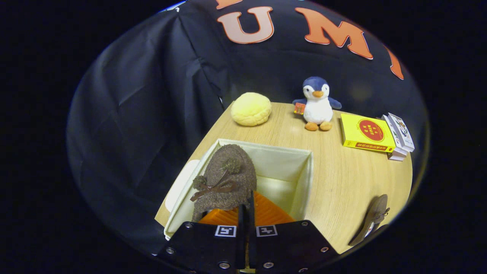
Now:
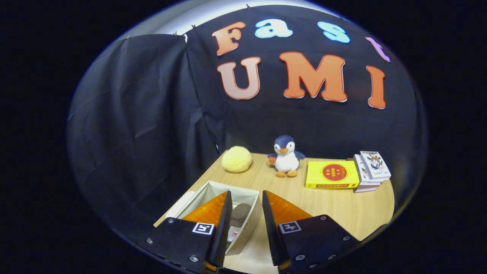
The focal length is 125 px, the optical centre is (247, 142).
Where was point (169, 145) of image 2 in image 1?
[163, 107]
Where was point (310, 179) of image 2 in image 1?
[348, 135]
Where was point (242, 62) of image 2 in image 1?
[250, 10]
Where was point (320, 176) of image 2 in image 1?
[359, 133]
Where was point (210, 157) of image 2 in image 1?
[214, 114]
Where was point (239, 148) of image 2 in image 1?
[254, 94]
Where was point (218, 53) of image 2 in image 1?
[218, 7]
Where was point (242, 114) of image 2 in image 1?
[251, 59]
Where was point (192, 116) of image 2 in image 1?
[188, 69]
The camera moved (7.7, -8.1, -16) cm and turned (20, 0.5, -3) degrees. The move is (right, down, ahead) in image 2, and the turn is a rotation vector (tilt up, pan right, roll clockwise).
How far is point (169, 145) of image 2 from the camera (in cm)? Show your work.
Same point in image 1: (163, 107)
Lens distortion: too large to triangulate
Depth ≈ 81.0 cm
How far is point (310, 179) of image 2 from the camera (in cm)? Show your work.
Same point in image 1: (348, 135)
Lens distortion: too large to triangulate
Depth ≈ 49.0 cm
